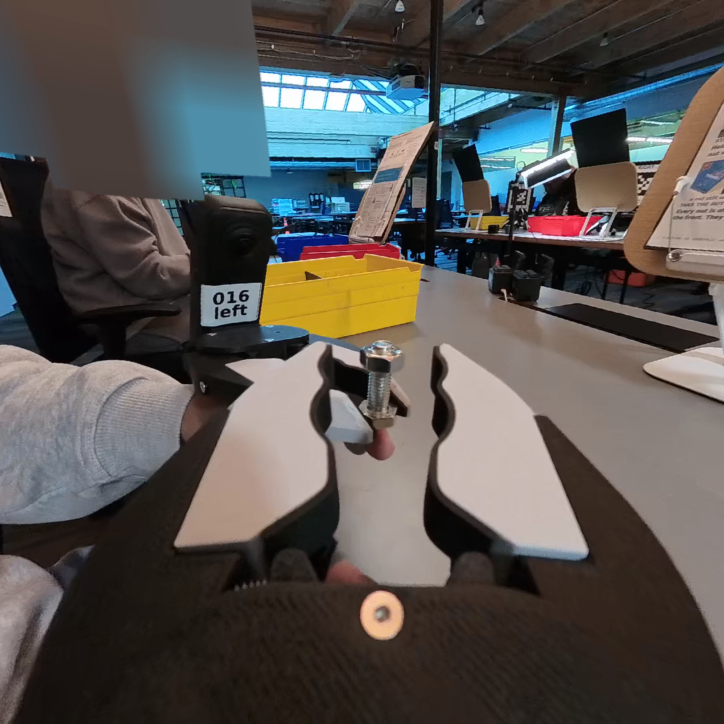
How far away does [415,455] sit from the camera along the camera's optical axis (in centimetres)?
30.7

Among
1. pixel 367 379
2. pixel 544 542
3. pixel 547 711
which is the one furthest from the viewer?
pixel 367 379

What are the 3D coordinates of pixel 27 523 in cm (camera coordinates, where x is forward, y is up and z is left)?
(28.3, -12.0, 24.6)

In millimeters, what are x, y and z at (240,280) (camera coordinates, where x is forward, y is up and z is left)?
(241, 53, 78)

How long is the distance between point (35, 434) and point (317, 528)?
0.284 metres

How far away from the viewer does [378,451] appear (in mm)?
192

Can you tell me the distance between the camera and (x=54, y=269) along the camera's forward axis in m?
0.943

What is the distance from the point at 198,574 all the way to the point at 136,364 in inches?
10.92

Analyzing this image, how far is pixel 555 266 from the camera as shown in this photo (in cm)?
233.1

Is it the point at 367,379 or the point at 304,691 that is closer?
the point at 304,691

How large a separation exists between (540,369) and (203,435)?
44.9 cm

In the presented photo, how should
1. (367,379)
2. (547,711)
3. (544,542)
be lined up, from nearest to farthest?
1. (547,711)
2. (544,542)
3. (367,379)

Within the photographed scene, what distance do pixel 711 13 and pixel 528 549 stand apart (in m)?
8.010

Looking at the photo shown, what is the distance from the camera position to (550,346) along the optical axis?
515mm

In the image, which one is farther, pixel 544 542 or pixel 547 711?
pixel 544 542

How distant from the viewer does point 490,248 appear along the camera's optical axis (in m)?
2.683

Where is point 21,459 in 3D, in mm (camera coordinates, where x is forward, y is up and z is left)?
(262, -68, 232)

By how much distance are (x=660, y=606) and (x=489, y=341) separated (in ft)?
1.739

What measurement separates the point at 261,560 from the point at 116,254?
104.4 cm

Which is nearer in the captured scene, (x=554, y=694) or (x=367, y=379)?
(x=554, y=694)

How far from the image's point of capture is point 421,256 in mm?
4751

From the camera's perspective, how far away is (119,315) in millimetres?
941

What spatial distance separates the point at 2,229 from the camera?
67.9 centimetres
